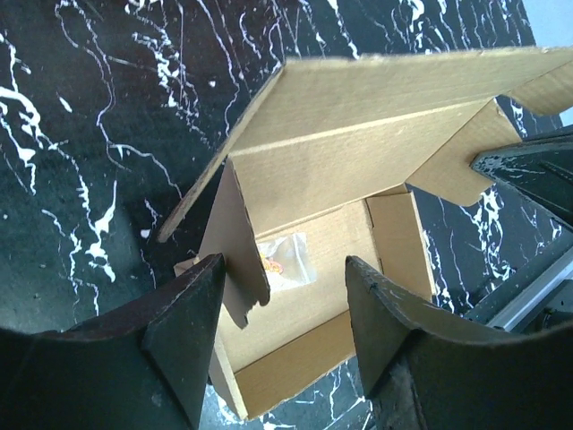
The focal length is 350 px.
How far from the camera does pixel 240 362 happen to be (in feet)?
0.822

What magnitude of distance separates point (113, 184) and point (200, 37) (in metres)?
0.135

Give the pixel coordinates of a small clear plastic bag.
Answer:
(282, 262)

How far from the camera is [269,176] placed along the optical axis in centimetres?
15.2

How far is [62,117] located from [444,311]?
0.241m

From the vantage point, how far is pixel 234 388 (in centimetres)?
19.3

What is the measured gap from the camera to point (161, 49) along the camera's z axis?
25.4cm

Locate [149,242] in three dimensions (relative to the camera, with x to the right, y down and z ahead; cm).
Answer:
(-9.3, 1.6, 23.4)

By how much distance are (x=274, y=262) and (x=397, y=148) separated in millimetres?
125

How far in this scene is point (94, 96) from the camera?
9.02 inches

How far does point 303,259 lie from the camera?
10.94 inches

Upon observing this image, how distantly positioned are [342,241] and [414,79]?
7.60 inches

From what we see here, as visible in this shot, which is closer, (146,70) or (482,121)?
(482,121)

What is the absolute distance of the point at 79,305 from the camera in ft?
0.690

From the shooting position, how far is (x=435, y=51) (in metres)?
0.410

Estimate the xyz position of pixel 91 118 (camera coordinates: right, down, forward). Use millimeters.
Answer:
(-128, -65, 227)

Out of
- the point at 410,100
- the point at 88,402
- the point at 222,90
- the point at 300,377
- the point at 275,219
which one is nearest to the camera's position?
the point at 88,402

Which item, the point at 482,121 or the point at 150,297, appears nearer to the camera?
the point at 150,297
